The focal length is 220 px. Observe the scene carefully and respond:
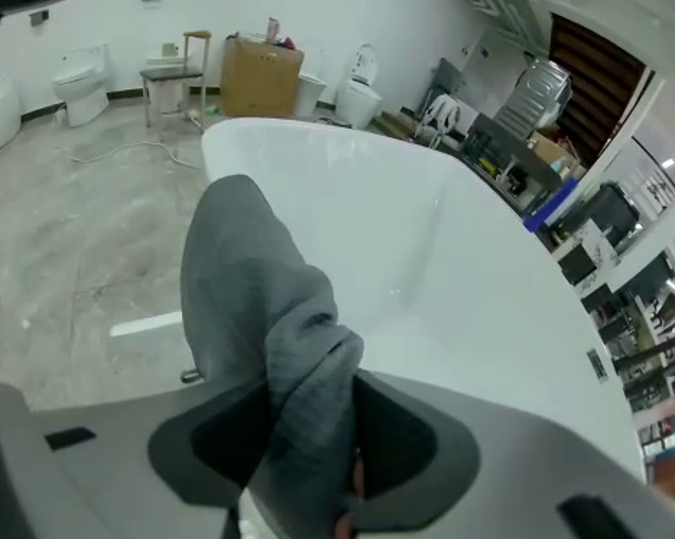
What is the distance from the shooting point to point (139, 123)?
113.4cm

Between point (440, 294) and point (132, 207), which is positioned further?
point (132, 207)

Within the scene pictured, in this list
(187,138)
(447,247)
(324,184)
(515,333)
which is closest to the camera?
(324,184)

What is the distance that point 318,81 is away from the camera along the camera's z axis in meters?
1.903

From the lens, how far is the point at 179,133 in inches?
47.13

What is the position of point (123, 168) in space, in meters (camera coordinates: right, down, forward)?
(-1.238, -0.597, 0.857)

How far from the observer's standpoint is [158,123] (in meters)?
1.195

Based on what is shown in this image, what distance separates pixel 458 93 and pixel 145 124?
524.9cm

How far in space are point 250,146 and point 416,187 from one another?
1.467 ft

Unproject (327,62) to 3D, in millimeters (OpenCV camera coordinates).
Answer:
(-68, -2613, 2129)

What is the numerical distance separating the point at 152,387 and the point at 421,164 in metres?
1.023

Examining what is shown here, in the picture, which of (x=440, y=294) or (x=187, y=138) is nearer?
(x=440, y=294)

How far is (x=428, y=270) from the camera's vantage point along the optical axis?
681 millimetres

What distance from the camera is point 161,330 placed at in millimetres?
584

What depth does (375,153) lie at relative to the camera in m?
0.428

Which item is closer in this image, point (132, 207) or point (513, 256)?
point (513, 256)

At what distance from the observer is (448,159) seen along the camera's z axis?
1.982 ft

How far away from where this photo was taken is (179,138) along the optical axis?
116.8 centimetres

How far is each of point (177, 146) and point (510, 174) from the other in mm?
3259

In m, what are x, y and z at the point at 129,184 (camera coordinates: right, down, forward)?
(-1.102, -0.459, 0.820)

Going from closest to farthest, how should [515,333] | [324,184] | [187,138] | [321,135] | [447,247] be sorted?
[321,135] → [324,184] → [515,333] → [447,247] → [187,138]

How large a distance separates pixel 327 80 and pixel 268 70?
1.336m

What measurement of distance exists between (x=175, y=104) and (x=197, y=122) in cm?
40.9
